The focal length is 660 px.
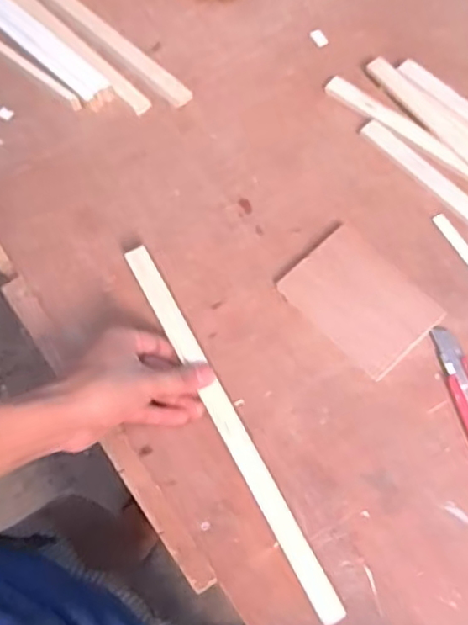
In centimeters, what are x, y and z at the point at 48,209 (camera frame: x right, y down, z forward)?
(-17.8, -9.9, 68.2)

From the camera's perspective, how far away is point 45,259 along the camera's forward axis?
25.98 inches

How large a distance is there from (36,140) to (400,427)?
1.532ft

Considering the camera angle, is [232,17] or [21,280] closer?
[21,280]

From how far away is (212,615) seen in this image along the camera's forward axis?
129.1 cm

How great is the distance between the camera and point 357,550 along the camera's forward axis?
514mm

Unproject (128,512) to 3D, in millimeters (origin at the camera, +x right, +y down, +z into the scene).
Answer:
(-211, 416, 1388)

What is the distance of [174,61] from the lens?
2.382 feet

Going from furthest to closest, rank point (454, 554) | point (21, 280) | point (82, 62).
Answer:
1. point (82, 62)
2. point (21, 280)
3. point (454, 554)

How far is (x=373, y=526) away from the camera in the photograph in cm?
52.0

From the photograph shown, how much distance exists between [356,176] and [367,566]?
1.179ft

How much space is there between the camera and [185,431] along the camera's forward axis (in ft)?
1.85

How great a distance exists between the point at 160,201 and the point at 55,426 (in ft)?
0.88

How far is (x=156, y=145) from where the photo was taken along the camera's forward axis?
690 millimetres

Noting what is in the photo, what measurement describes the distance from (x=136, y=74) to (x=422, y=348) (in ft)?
1.36

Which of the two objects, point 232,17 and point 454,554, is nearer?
point 454,554

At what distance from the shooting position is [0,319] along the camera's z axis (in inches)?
65.25

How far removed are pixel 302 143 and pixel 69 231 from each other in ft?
0.80

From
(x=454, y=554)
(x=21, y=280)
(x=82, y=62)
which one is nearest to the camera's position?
(x=454, y=554)

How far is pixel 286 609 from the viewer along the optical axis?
50.8cm

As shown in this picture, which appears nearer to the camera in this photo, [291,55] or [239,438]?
[239,438]

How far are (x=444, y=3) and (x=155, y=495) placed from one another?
587 mm

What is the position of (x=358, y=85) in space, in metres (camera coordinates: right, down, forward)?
(0.131, -0.233, 0.677)
